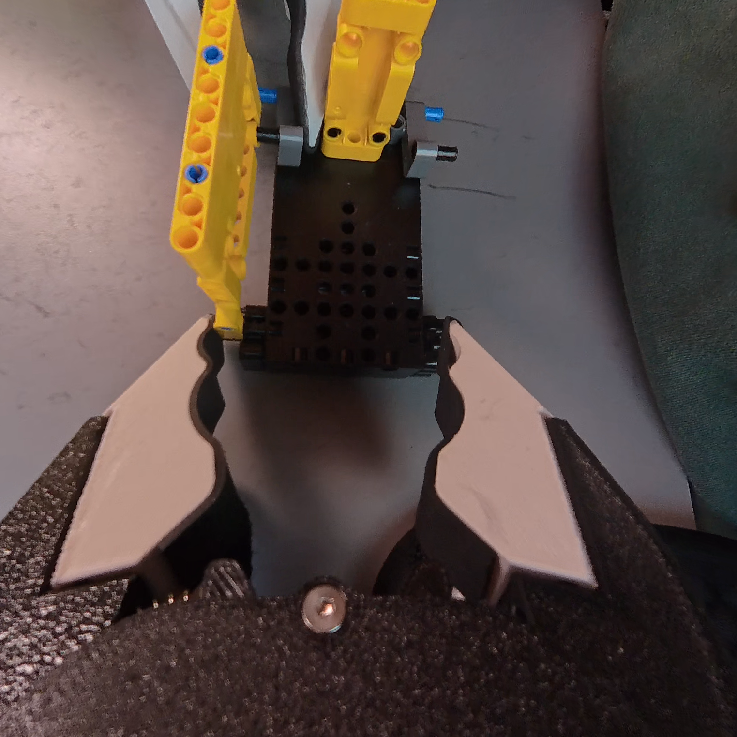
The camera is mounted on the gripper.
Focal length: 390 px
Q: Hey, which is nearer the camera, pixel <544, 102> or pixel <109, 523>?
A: pixel <109, 523>
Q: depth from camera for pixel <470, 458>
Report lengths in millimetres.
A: 83
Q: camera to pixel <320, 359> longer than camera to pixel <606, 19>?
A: No.
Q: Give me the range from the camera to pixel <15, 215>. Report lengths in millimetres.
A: 143
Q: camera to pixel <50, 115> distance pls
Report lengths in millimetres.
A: 152
